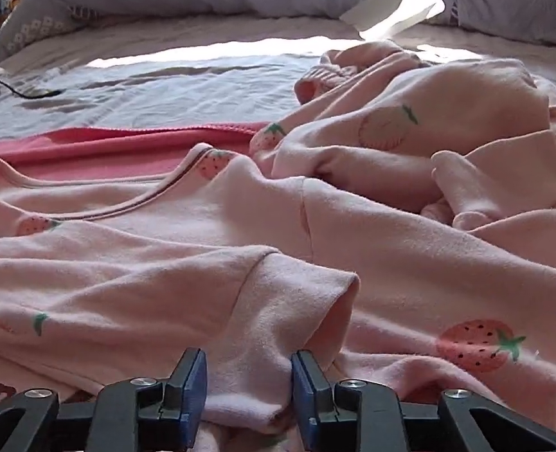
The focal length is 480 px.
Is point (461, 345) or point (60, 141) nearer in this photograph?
point (461, 345)

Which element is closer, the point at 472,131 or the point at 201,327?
the point at 201,327

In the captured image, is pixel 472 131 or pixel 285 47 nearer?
pixel 472 131

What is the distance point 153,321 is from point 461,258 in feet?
0.398

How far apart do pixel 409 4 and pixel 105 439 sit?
73.9 centimetres

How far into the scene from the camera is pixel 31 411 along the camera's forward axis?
7.5cm

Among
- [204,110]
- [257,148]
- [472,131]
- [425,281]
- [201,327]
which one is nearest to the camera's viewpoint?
[201,327]

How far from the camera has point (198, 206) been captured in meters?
0.284

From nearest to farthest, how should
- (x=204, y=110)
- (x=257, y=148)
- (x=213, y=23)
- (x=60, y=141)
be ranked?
1. (x=257, y=148)
2. (x=60, y=141)
3. (x=204, y=110)
4. (x=213, y=23)

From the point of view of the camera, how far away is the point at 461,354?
0.163 meters

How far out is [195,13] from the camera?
0.882 metres

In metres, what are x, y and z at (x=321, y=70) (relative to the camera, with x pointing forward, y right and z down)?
(0.394, 0.037, -0.132)

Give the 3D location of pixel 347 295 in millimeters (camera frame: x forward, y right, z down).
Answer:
(149, 22, 22)

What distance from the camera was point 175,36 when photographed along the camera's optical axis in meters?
0.770

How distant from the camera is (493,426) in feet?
0.255

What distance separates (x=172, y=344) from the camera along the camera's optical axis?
0.155 m

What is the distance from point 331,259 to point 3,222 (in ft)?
0.638

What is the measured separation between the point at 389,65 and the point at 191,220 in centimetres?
19.8

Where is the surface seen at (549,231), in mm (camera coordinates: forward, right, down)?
(194, 123, 1)

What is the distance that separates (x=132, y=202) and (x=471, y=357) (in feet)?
0.709

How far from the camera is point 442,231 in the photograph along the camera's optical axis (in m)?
0.198

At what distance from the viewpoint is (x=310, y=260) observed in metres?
0.220

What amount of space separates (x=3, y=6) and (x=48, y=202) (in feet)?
6.419
